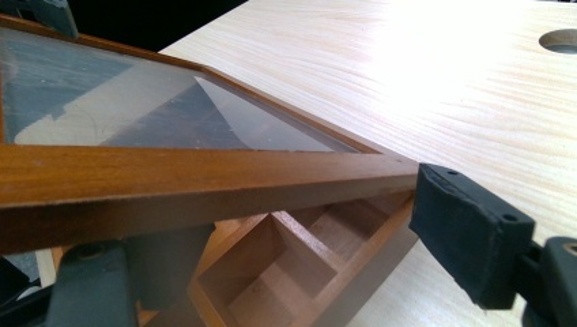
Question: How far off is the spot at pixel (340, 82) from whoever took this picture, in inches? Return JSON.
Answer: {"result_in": 13.8}

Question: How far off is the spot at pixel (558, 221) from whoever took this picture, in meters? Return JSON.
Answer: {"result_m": 0.190}

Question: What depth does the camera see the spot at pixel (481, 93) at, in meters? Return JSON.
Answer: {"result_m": 0.282}

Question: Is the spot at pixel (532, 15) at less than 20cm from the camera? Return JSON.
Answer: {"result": false}

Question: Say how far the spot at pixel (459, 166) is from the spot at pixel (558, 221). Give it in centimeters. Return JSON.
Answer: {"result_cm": 6.8}

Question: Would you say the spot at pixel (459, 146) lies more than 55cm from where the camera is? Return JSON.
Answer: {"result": false}

